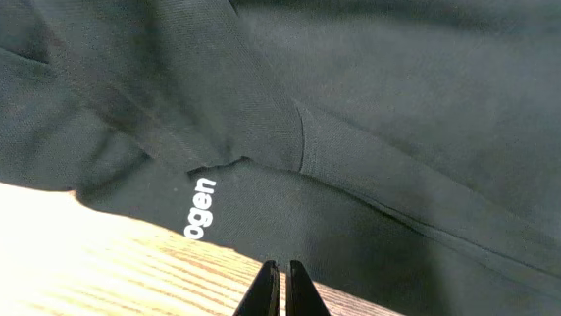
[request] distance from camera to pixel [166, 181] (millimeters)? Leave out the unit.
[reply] 168
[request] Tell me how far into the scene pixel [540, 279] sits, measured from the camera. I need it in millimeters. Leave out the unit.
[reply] 215
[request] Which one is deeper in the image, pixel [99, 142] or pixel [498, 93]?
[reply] pixel [498, 93]
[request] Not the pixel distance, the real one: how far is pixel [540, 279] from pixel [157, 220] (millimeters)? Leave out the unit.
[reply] 256
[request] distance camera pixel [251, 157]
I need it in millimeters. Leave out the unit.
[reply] 172
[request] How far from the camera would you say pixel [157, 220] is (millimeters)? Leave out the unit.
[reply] 167
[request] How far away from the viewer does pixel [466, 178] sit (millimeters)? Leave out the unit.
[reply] 203
